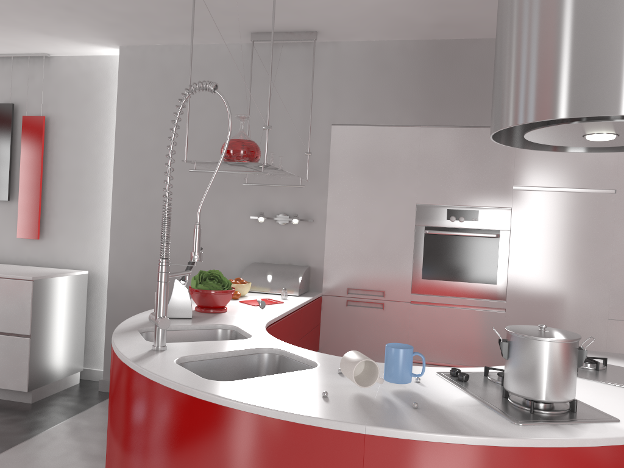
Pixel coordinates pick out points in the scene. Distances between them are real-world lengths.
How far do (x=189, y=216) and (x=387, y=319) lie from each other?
1594 mm

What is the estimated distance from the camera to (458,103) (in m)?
3.52

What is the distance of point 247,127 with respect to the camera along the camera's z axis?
12.6 ft

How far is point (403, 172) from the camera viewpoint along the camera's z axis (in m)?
3.59

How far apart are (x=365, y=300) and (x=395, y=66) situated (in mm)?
1583

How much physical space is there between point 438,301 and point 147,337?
6.57 feet

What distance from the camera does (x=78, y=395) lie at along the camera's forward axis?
13.0 ft

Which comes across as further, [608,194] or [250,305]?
[608,194]

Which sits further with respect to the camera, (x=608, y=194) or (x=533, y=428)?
(x=608, y=194)

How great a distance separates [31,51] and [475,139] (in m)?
3.50

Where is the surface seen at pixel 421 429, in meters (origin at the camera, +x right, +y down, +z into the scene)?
(0.25, 0.45, 1.24)

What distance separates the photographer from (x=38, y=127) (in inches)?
172

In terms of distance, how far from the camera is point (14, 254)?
4.50 m

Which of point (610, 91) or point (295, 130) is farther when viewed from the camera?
point (295, 130)

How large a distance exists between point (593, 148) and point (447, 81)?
174cm

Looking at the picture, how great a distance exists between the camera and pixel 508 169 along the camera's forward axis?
136 inches

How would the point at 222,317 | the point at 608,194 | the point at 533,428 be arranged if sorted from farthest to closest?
the point at 608,194 > the point at 222,317 > the point at 533,428

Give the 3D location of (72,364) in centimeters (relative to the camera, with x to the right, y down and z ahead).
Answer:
(-184, 100, 415)

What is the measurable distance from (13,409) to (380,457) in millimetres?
3255

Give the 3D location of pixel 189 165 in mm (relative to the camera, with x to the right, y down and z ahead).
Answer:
(-893, -498, 3928)

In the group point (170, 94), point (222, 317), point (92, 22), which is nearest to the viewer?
point (222, 317)

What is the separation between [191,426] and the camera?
56.9 inches

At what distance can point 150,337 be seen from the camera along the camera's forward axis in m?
2.23
